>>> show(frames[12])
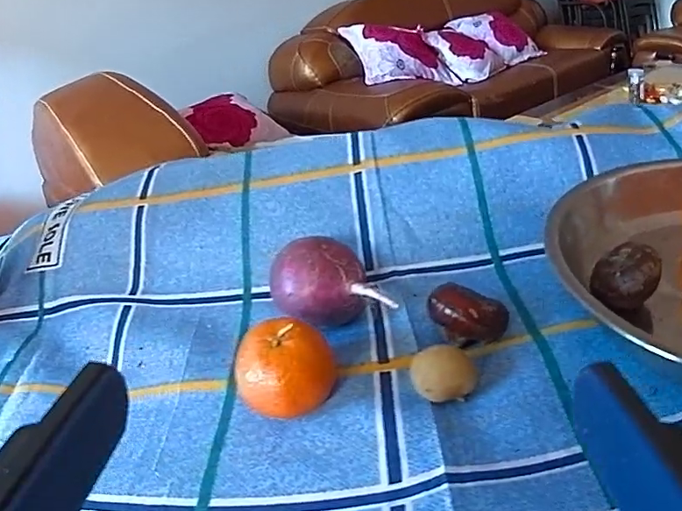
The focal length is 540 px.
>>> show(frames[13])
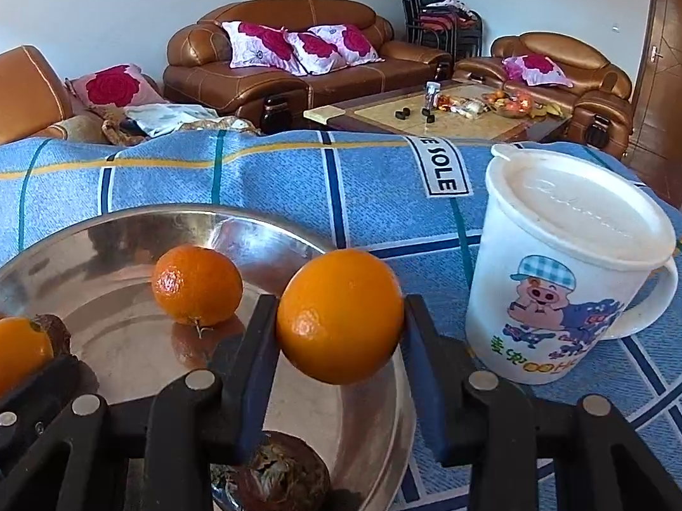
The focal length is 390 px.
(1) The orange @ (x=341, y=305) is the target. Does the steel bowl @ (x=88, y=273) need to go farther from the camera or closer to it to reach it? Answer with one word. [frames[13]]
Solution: closer
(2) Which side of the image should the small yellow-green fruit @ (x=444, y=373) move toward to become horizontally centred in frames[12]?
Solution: left
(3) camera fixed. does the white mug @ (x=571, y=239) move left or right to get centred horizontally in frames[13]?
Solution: left
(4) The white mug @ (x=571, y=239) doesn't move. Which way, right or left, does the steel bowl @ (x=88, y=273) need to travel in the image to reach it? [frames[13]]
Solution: right
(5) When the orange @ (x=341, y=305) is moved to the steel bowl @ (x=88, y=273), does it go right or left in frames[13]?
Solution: left
